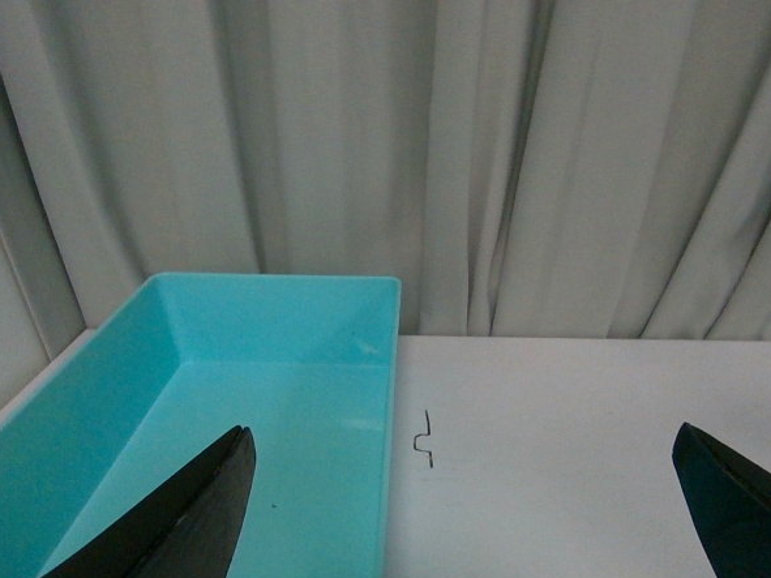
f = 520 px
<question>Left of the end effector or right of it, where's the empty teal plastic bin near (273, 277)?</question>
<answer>left</answer>
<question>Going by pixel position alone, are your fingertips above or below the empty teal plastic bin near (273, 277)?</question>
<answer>below</answer>
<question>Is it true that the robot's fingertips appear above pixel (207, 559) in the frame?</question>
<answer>yes</answer>
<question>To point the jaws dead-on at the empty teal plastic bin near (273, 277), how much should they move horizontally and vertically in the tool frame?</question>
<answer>left by 6 inches, then down by 6 inches</answer>
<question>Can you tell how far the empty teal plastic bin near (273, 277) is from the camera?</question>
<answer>20 inches</answer>
